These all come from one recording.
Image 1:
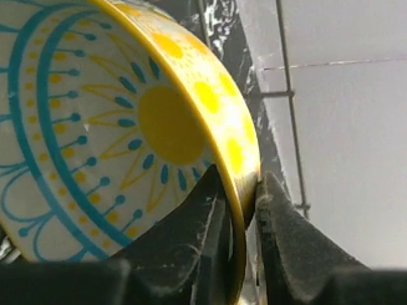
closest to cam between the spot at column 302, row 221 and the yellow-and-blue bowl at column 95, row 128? It's the spot at column 302, row 221.
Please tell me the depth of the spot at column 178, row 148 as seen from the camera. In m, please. I'd estimate 0.177 meters.
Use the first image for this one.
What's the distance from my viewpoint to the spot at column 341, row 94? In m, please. About 0.635 meters.
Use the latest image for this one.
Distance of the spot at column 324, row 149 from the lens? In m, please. 0.716 meters.
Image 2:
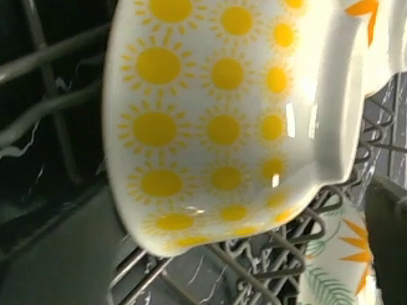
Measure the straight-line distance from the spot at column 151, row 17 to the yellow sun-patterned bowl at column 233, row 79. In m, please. Looks like 0.024 meters.
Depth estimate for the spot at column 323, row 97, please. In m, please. About 0.122 meters from the camera.
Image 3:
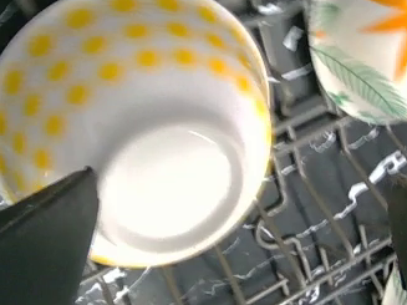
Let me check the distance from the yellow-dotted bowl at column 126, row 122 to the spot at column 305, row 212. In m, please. The distance is about 0.159 meters.
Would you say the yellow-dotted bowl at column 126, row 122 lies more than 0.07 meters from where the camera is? yes
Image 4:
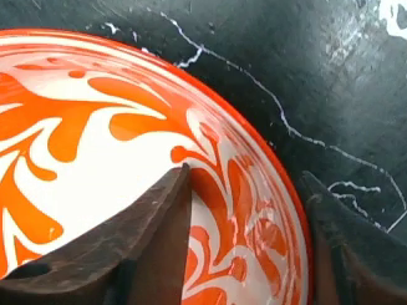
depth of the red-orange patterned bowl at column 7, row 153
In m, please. The depth is 0.151 meters.
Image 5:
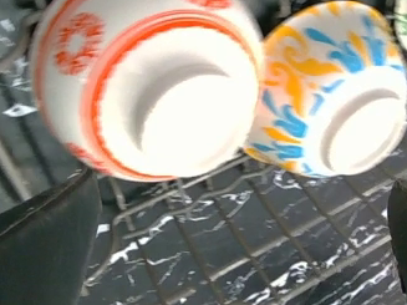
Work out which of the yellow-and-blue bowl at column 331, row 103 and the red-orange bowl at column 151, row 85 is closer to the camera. That would be the red-orange bowl.
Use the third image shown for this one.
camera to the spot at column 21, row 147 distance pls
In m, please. The spot at column 21, row 147 sits about 0.169 meters away.
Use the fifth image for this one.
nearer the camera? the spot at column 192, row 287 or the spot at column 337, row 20 The spot at column 337, row 20, by the look of it.
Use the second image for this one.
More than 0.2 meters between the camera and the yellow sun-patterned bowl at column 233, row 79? no
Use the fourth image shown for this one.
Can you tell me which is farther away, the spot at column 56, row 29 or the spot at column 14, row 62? That would be the spot at column 56, row 29.
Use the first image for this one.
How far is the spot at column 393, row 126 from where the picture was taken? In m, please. Looks like 0.656 meters.
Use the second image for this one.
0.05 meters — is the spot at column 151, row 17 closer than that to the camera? no
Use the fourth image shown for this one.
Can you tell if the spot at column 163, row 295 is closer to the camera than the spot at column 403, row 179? yes
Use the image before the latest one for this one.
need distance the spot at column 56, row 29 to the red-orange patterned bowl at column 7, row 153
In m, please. My estimate is 0.041 meters.
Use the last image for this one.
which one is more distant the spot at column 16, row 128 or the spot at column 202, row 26 The spot at column 16, row 128 is the more distant one.
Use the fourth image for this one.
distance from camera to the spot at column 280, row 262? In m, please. Roughly 0.136 meters.
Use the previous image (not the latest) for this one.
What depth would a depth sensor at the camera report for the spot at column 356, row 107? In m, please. I'd say 0.155 meters.
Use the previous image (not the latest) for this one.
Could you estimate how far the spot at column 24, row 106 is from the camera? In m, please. 0.144 meters, roughly.
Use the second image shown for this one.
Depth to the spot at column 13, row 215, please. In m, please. Roughly 0.144 meters.
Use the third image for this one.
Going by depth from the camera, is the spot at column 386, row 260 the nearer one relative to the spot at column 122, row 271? no
